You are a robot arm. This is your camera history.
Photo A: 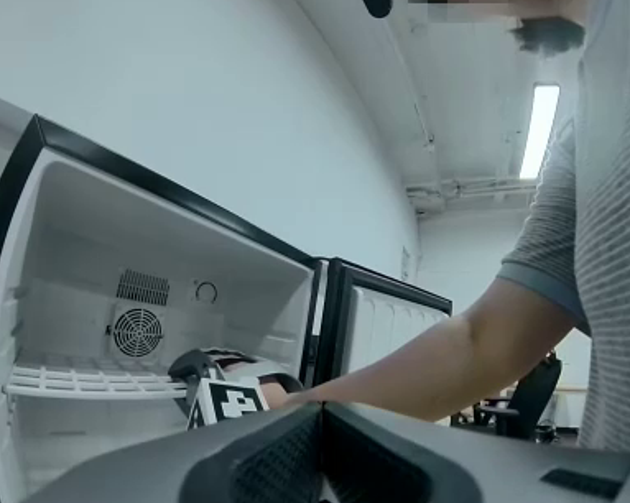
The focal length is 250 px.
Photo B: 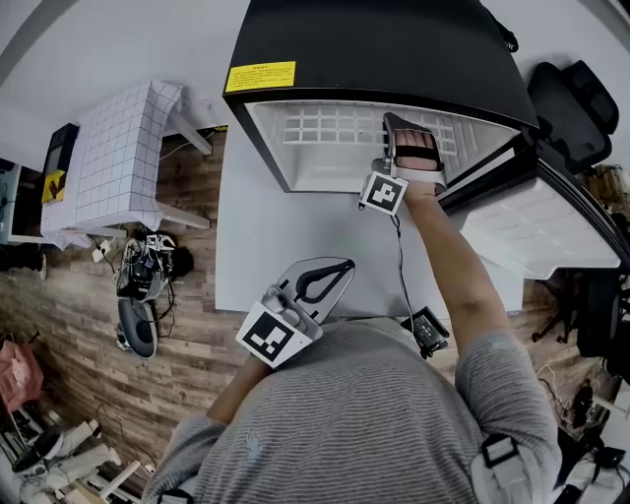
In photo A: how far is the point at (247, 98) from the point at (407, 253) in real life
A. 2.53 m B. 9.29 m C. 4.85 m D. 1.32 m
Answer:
A
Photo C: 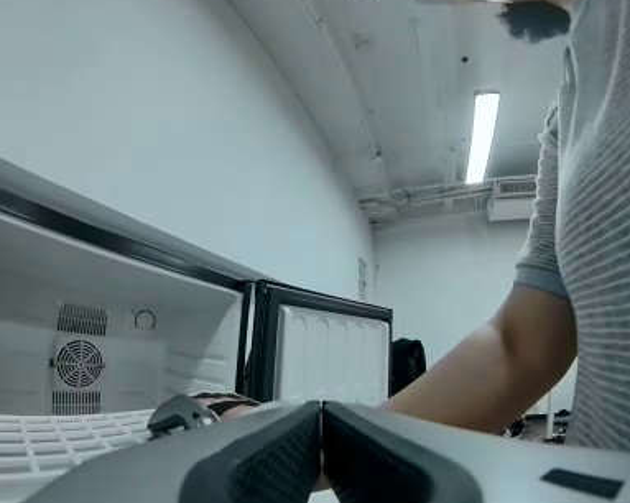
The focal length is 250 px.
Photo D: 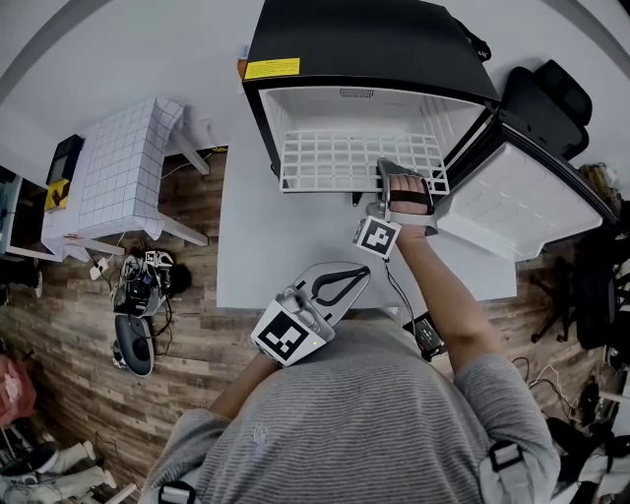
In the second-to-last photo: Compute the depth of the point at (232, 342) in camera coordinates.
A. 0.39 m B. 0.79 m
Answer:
A
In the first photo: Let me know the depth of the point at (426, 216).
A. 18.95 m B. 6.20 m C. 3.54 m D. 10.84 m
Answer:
C
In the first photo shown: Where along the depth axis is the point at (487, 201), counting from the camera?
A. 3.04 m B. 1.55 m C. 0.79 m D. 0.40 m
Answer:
A
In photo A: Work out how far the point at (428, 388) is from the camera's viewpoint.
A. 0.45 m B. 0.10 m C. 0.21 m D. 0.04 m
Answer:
C
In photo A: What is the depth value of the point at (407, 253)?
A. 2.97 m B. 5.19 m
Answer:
A
